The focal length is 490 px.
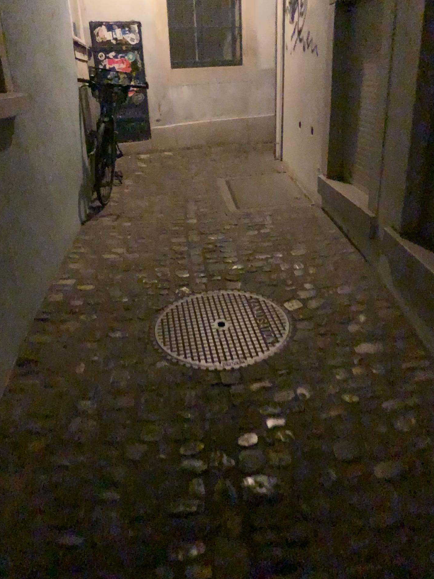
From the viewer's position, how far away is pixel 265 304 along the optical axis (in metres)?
2.61

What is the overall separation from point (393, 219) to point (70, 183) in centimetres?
214

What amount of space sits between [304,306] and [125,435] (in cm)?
120

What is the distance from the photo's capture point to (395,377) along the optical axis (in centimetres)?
197

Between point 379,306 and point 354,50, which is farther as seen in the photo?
point 354,50

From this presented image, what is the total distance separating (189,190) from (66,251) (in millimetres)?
1662

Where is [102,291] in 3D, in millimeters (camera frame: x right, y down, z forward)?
(-648, 8, 2754)

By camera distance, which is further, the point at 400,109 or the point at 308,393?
the point at 400,109

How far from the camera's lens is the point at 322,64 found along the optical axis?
3.70 meters

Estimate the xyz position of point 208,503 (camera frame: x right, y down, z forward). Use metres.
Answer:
(-0.03, 0.67, 1.53)

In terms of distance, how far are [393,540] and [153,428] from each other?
87 cm

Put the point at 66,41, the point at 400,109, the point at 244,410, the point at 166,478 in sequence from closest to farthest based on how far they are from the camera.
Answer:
1. the point at 166,478
2. the point at 244,410
3. the point at 400,109
4. the point at 66,41

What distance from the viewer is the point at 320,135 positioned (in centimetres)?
383

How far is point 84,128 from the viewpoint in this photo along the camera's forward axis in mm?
3952

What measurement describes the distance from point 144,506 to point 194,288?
1458 mm

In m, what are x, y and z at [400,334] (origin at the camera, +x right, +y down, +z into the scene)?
(0.84, 0.21, 2.23)

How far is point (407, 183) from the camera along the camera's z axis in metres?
2.26

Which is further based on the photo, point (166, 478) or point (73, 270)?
point (73, 270)

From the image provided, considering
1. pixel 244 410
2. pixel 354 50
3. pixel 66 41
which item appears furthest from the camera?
pixel 66 41

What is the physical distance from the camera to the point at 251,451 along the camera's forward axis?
170 centimetres

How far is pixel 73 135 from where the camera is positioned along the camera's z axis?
347 centimetres

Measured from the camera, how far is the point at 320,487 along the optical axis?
1.54 metres

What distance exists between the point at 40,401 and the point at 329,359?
1.22 meters
